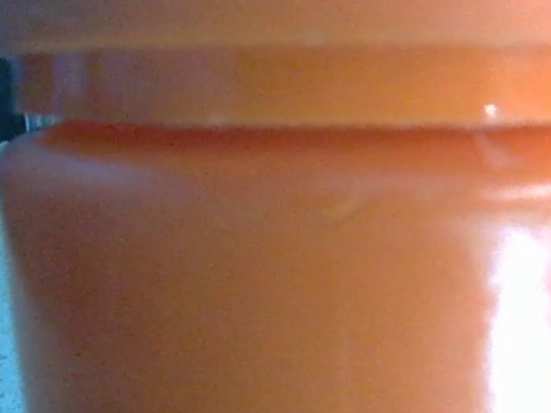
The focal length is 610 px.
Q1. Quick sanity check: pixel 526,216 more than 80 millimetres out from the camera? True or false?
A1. False.

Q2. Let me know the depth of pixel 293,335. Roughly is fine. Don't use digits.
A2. Forty-four millimetres.

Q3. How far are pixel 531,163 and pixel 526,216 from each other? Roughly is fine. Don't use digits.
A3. Four millimetres.

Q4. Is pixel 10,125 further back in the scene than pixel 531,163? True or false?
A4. True.

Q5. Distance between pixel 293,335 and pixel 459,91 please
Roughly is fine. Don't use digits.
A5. Twenty-one millimetres.

